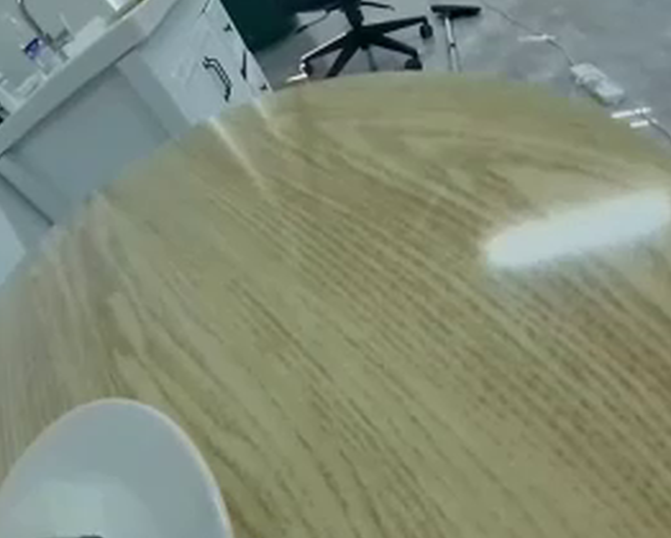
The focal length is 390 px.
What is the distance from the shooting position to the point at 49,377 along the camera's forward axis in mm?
168

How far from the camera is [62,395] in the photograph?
15.6cm

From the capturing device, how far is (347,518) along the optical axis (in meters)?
0.092

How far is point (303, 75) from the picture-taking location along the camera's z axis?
198.1 cm

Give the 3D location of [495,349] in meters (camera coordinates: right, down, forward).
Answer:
(0.045, 0.021, 0.112)

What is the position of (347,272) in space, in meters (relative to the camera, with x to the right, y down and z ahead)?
(0.004, 0.001, 0.147)

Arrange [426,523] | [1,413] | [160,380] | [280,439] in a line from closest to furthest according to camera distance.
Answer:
[426,523] < [280,439] < [160,380] < [1,413]

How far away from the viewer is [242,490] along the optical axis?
0.340 feet

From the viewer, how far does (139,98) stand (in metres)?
0.647

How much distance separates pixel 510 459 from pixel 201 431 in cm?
9.4

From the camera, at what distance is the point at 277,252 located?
0.167 m

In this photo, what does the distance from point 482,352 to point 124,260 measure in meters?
0.196

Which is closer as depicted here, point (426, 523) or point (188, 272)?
point (426, 523)

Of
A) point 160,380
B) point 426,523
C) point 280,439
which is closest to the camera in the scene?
point 426,523

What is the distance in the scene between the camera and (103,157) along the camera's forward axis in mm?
710

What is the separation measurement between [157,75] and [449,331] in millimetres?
706

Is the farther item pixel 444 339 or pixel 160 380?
pixel 160 380

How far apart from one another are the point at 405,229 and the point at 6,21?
159.6 centimetres

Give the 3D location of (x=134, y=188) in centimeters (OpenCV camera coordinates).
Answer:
(-14.7, -6.8, 27.3)

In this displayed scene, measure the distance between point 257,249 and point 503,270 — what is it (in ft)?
0.318

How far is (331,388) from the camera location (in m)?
0.119

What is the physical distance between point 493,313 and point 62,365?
0.202 meters

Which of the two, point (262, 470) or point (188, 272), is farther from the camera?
point (188, 272)
